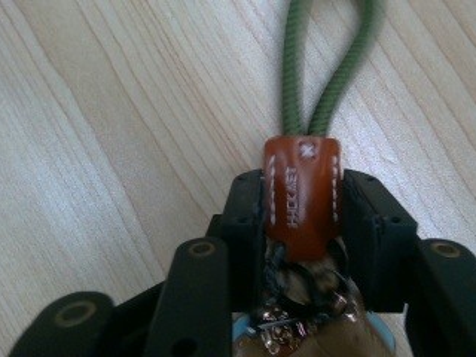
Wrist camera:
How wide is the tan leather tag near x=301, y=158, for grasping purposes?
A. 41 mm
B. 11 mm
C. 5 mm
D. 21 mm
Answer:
D
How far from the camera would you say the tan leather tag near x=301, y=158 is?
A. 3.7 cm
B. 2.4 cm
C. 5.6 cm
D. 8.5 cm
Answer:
D
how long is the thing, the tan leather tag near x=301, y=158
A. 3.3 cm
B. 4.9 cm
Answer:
A
